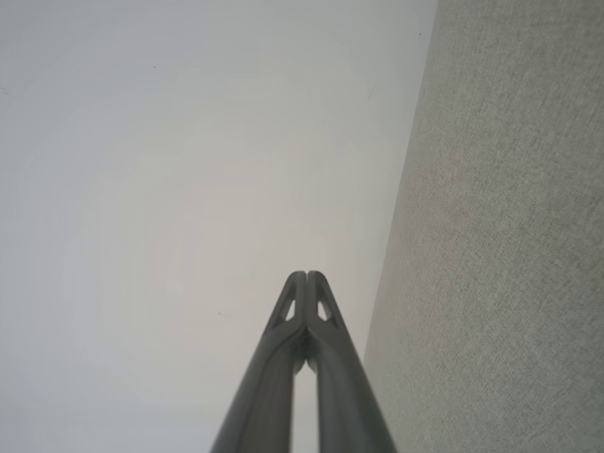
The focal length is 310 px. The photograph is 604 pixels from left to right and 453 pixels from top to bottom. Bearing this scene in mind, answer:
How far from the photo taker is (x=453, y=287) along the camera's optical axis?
0.781ft

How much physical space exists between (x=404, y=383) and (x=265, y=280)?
1.255ft

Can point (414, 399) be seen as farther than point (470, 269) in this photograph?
Yes

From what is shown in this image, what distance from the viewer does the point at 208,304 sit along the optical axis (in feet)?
2.24

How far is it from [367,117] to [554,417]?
479 mm

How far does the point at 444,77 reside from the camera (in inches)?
10.62

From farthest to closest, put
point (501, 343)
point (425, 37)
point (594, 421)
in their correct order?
point (425, 37), point (501, 343), point (594, 421)

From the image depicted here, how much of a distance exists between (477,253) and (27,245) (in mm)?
726

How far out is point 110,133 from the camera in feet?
1.63

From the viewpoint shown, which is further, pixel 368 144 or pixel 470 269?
pixel 368 144

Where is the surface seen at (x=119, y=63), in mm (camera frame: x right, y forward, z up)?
(-270, 451, 241)

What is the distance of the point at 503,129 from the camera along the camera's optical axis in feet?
0.61

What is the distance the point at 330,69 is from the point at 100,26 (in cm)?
33.8

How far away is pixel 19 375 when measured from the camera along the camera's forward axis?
0.71m

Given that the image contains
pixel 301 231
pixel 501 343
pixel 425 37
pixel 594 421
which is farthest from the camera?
pixel 301 231

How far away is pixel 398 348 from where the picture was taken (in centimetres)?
36.3

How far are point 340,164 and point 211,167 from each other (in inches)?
9.27

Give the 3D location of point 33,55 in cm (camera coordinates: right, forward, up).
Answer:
(-38.9, 43.3, 24.9)

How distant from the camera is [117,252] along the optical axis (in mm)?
601

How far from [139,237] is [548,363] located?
0.62 meters

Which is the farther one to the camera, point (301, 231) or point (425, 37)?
point (301, 231)

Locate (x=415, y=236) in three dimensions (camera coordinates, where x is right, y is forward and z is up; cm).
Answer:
(11.7, 32.0, -1.0)

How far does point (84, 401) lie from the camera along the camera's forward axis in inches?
30.62
